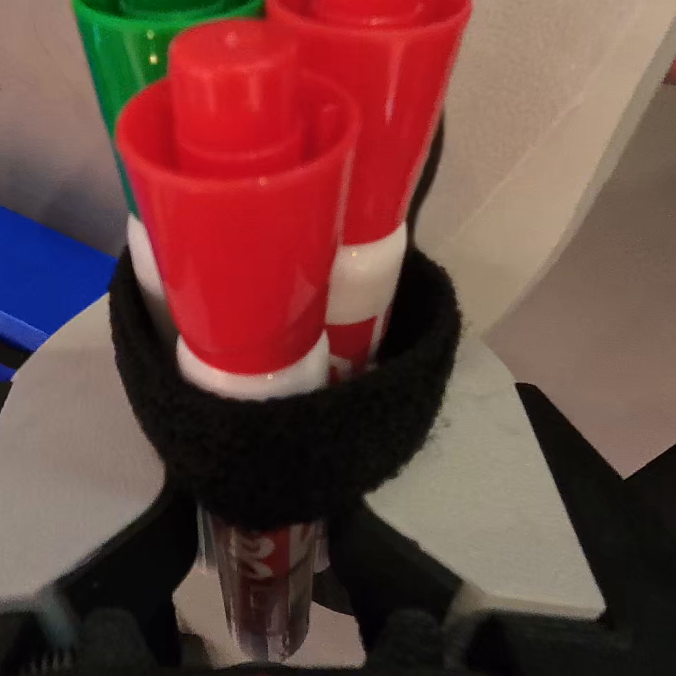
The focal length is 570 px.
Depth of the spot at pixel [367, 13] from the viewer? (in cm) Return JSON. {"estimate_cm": 4.9}
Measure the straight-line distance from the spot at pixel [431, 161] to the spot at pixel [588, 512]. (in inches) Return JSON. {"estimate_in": 1.9}
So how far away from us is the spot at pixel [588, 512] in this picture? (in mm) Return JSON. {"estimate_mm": 77}
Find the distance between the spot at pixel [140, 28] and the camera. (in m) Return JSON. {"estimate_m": 0.047}
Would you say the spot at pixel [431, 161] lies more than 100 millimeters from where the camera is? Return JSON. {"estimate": false}
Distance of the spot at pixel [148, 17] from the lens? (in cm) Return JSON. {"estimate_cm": 5.0}
